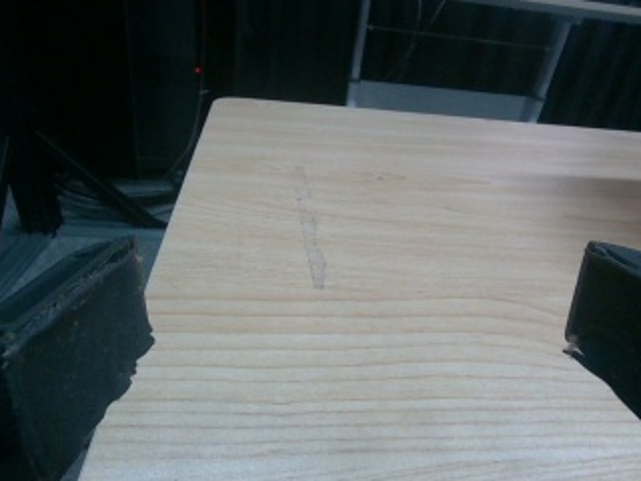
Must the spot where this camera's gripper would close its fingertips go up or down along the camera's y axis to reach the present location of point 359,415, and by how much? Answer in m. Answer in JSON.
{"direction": "down", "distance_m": 0.073}

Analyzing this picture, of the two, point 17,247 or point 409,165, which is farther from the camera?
point 17,247

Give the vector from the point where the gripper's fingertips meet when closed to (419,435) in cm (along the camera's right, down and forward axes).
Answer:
(3.6, 7.9, 8.0)

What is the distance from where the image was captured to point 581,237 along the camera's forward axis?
36.0cm

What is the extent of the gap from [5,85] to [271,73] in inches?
29.11

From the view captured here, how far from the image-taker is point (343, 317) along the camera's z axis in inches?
9.95

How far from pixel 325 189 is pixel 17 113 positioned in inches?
41.65

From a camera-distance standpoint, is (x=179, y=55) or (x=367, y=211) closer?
(x=367, y=211)

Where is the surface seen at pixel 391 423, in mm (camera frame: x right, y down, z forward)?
(32, 83, 197)

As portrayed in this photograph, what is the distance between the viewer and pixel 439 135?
1.762 feet

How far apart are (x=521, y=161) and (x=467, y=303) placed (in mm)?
286

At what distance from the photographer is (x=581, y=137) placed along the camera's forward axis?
0.596 metres

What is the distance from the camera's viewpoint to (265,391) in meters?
0.204

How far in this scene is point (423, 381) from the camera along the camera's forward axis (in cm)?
21.9

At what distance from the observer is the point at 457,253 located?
0.322 meters

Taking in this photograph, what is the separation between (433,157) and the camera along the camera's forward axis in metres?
0.472

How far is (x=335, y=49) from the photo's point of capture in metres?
1.404

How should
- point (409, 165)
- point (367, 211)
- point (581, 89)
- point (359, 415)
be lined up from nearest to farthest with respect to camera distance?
point (359, 415), point (367, 211), point (409, 165), point (581, 89)

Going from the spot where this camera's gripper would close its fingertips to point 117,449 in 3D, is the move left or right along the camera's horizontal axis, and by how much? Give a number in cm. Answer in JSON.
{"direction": "left", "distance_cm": 9.0}

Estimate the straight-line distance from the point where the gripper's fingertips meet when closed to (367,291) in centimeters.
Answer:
16.4

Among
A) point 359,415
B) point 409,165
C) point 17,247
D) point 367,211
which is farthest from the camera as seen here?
point 17,247

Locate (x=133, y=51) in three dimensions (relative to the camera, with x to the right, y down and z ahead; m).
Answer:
(-0.579, -0.585, 1.331)

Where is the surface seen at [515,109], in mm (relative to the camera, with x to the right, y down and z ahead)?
(676, -455, 1506)

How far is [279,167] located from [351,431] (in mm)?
275

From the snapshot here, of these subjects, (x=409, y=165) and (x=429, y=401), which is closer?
(x=429, y=401)

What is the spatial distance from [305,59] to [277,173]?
3.748ft

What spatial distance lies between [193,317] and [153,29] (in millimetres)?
1346
